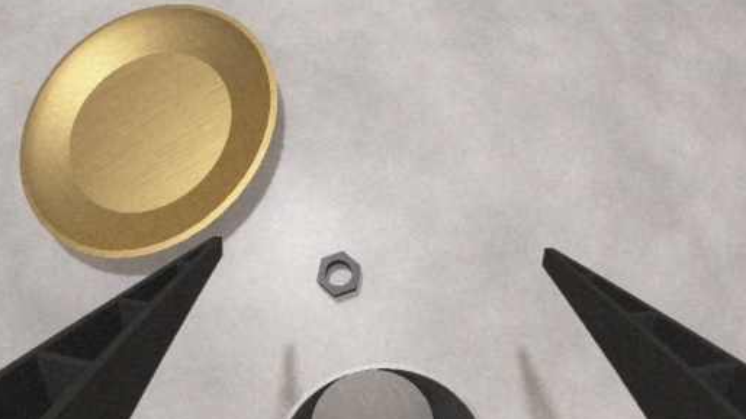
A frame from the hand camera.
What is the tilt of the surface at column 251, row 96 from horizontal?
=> 29°.
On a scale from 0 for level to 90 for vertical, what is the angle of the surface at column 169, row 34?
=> 28°.
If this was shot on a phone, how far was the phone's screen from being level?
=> 19°.
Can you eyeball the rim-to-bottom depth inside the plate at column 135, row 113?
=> 0.6 inches.
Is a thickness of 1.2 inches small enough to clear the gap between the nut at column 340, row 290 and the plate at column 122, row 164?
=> Yes.
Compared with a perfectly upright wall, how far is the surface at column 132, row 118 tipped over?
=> 90°.
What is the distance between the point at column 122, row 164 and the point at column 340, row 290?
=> 5.7 inches.
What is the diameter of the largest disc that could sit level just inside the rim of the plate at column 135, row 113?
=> 6.3 inches.
